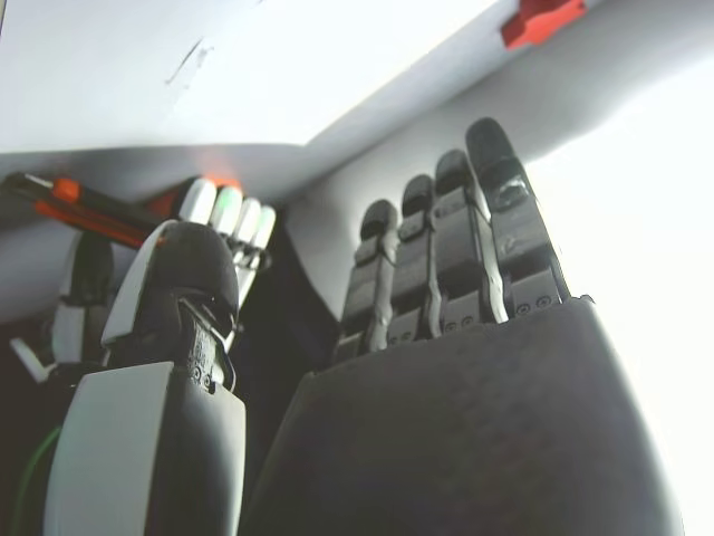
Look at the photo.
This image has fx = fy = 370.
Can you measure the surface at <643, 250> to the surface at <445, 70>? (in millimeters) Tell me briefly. The distance from the surface at <643, 250> to the surface at <445, 70> is 240 mm.
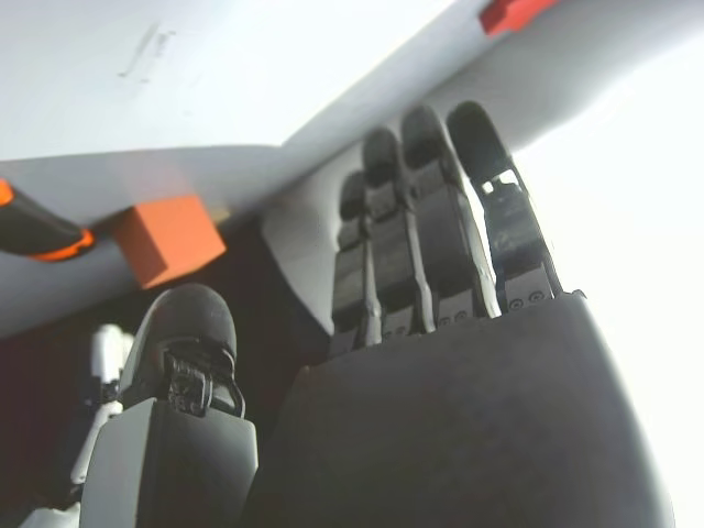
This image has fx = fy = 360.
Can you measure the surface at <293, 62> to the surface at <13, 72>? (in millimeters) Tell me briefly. The distance from the surface at <293, 62> to the surface at <13, 72> is 116 mm.
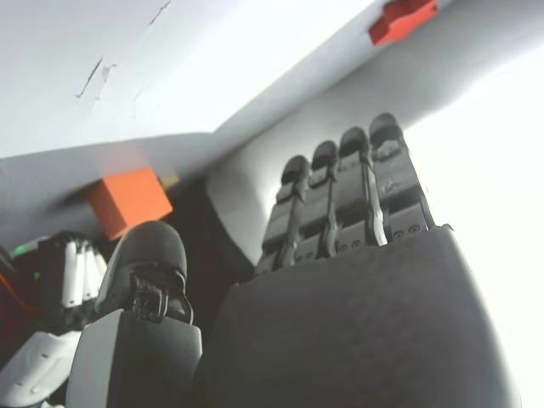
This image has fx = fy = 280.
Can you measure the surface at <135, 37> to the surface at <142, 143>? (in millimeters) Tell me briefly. The distance from the surface at <135, 37> to the surface at <142, 143> is 139 mm.
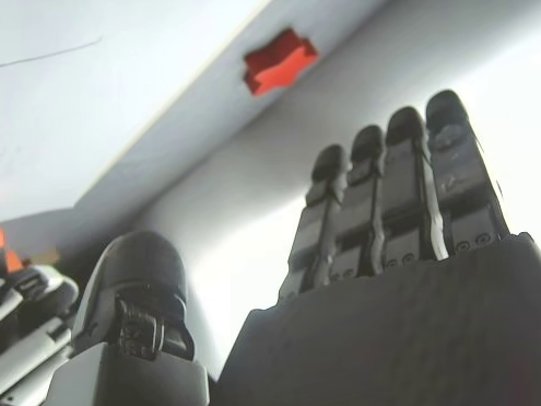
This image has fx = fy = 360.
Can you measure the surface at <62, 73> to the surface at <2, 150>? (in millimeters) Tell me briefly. The distance from the surface at <62, 73> to the surface at <2, 150> is 60 mm.
